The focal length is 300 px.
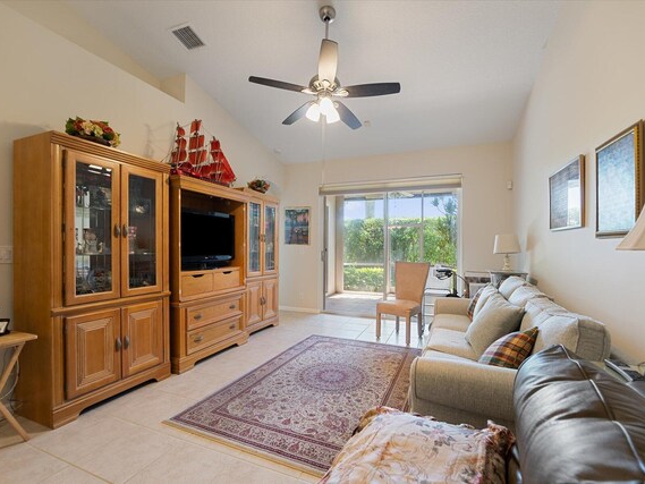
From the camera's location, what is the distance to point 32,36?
7.87ft

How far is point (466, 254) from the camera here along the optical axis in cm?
459

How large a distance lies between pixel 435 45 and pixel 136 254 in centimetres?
343

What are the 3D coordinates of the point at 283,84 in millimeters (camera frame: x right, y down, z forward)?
(-326, -1348, 2600)

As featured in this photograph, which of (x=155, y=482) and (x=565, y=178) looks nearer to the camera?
(x=155, y=482)

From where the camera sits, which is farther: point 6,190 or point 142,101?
point 142,101

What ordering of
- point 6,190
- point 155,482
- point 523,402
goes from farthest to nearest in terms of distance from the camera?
point 6,190
point 155,482
point 523,402

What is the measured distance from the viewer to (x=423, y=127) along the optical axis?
13.9 ft

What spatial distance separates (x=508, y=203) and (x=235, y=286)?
401 centimetres

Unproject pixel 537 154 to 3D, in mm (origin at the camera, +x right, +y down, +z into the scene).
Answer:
(2324, -942, 3196)

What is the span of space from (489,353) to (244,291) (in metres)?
2.92

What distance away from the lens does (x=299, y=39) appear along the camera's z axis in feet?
10.0

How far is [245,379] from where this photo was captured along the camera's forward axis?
9.12 ft

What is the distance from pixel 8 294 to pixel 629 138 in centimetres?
416

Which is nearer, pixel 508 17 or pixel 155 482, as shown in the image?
pixel 155 482

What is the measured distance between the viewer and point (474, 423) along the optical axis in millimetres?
1432

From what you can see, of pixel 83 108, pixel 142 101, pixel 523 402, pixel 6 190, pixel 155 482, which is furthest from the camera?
pixel 142 101

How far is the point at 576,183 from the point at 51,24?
456 centimetres

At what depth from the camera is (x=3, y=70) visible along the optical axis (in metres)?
2.25

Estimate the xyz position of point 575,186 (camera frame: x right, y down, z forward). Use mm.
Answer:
(1949, -429, 2275)

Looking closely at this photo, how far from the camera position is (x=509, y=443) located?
3.11 feet

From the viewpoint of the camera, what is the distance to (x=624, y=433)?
506 mm

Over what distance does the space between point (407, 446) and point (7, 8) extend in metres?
3.69
